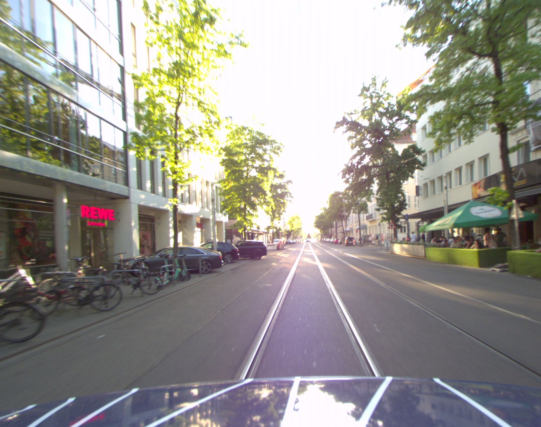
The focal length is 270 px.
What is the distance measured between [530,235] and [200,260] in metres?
20.3

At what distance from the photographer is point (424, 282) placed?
871 centimetres

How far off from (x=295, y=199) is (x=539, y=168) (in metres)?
33.7

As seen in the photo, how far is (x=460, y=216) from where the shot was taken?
523 inches

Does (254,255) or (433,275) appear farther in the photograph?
(254,255)

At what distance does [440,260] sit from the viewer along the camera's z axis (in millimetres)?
14743

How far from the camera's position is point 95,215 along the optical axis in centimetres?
1382

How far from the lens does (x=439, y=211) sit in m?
20.8

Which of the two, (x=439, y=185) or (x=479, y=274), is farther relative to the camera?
(x=439, y=185)

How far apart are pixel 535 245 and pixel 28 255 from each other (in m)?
25.4

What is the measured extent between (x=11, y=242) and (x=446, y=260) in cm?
2399

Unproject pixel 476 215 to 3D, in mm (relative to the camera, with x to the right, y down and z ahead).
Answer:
(10676, 110, 12994)

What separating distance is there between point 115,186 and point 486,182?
20.7 meters

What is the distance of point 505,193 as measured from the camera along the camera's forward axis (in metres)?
10.3

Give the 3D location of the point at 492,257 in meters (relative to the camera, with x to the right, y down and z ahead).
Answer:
(10.06, 1.97, 11.09)

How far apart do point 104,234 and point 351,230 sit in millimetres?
66152

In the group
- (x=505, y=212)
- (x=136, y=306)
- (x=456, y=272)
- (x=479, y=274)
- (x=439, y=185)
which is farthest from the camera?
(x=439, y=185)

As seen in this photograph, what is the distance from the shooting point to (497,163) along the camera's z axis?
1732cm

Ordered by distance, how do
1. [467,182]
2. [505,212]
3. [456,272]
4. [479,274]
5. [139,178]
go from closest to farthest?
[479,274], [456,272], [505,212], [139,178], [467,182]

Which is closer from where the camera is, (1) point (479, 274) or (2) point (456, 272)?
(1) point (479, 274)

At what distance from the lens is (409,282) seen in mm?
8890

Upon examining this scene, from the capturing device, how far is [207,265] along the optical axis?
14.8 m

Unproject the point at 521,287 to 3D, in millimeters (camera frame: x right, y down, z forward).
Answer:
(7649, 2226, 7276)
